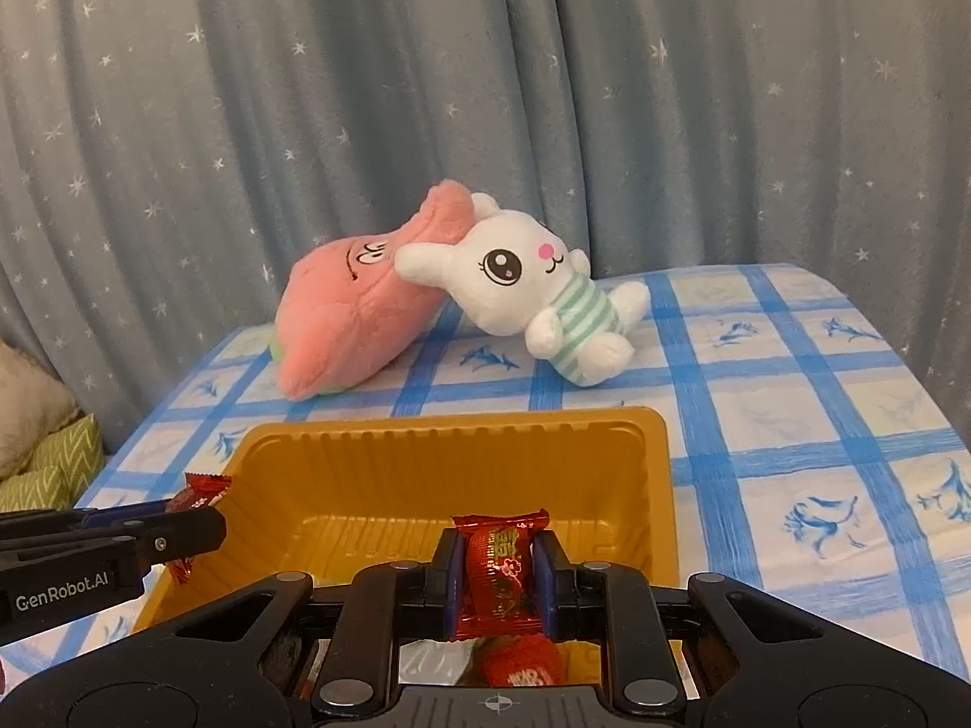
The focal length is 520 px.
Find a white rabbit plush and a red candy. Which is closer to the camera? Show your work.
White rabbit plush: pixel (534, 286), depth: about 36.9 cm
Red candy: pixel (501, 563), depth: about 12.6 cm
Compare the depths: 12.6 < 36.9
Answer: red candy
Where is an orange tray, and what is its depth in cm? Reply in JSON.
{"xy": [458, 425], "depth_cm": 29.3}
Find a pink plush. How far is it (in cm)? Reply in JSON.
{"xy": [354, 314], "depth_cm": 41.5}
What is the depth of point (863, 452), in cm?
29.3
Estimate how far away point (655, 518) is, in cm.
21.8
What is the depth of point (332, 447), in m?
0.318
